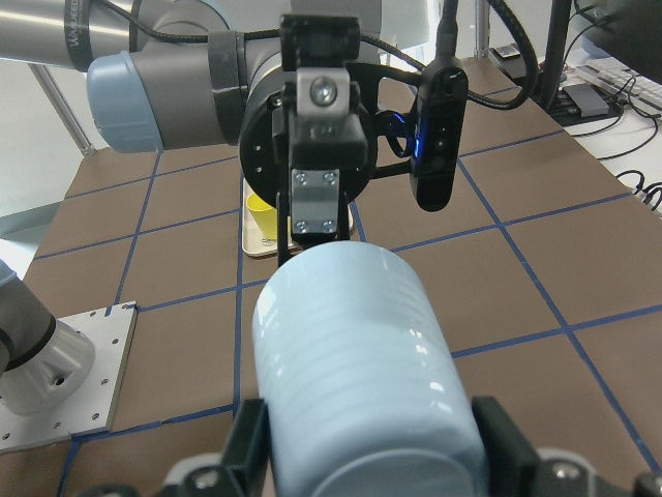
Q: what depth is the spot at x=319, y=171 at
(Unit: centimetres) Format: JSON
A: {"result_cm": 25.0}
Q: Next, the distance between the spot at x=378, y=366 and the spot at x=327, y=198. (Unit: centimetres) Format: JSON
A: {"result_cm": 14.0}
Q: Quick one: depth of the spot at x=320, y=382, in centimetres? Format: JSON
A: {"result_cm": 13.9}
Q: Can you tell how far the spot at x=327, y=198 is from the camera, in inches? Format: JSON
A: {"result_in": 10.4}
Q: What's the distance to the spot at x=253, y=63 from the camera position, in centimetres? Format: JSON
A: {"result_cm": 34.5}
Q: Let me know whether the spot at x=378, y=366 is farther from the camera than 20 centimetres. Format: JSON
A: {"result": false}
